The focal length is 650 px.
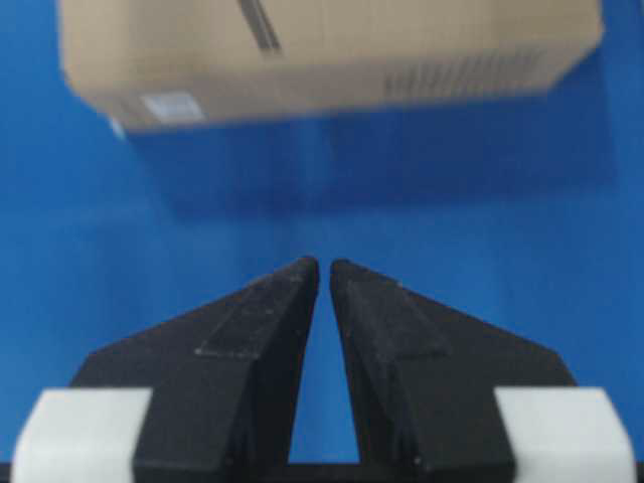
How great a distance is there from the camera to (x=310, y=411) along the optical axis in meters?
0.305

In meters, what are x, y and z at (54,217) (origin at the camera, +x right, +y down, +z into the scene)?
(-0.125, -0.016, 0.310)

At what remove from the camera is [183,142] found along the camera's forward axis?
1.023 ft

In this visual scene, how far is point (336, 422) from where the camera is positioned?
304 mm

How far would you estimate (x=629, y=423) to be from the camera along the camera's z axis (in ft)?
0.971

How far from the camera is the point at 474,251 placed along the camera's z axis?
0.305 meters

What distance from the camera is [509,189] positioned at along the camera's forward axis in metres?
0.306

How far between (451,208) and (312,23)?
0.110 meters

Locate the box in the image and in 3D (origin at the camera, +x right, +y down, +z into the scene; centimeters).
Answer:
(322, 55), at (0.2, -7.4, 24.9)

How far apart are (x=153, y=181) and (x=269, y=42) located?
0.322 ft

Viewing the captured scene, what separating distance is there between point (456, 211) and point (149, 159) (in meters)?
0.147

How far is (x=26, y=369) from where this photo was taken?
0.306 metres

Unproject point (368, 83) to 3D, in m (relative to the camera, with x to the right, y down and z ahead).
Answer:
(0.021, -0.071, 0.276)

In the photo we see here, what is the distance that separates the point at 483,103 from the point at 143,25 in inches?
6.18

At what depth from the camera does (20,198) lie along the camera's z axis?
1.020 ft
